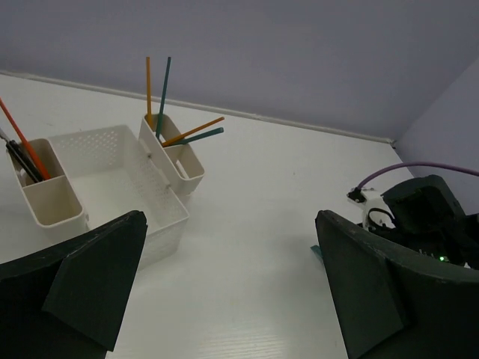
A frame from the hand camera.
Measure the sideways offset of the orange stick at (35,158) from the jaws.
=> Seen from the wrist camera, the orange stick at (35,158) is offset from the fingertips by 24 cm to the left.
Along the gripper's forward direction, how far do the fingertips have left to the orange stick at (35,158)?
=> Moving straight along its axis, the tool tip reaches the level of the orange stick at (35,158) after 16 cm.
